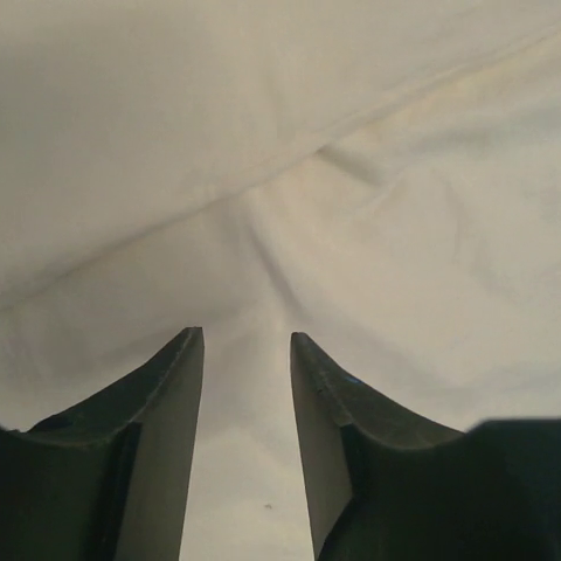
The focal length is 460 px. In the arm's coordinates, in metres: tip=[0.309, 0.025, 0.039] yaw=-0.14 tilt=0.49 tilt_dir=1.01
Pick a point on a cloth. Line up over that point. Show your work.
Cloth: at (392, 180)
Where the gripper would land: (232, 308)
Offset right in the picture ≈ 0.056 m
Offset up in the picture ≈ 0.045 m
Picture right, in the arm's axes = (cos(yaw), sin(yaw)) = (cos(-0.14), sin(-0.14)) = (0.990, -0.140)
Picture up, in the arm's axes = (-sin(yaw), cos(yaw)) = (0.140, 0.990)
Move = offset right × picture right + offset up × picture up = 0.056 × (0.990, -0.140) + 0.045 × (0.140, 0.990) = (0.062, 0.037) m
Target = tip + move = (0.309, 0.025) + (0.062, 0.037) = (0.371, 0.062) m
Distance to move = √(0.062² + 0.037²) = 0.072 m
Lined up to begin with (within 0.02 m)? 0.072 ≥ 0.02, so no
